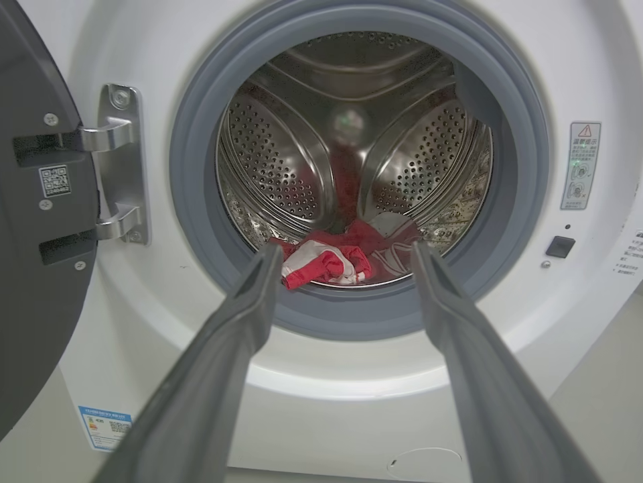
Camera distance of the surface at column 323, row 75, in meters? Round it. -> About 0.58 m
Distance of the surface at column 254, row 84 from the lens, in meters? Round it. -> About 0.60 m
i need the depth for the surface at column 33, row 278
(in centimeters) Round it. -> About 25 cm
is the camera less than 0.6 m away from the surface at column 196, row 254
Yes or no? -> Yes
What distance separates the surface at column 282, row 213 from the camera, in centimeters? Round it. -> About 74 cm
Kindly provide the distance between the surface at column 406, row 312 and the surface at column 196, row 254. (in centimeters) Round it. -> About 24 cm
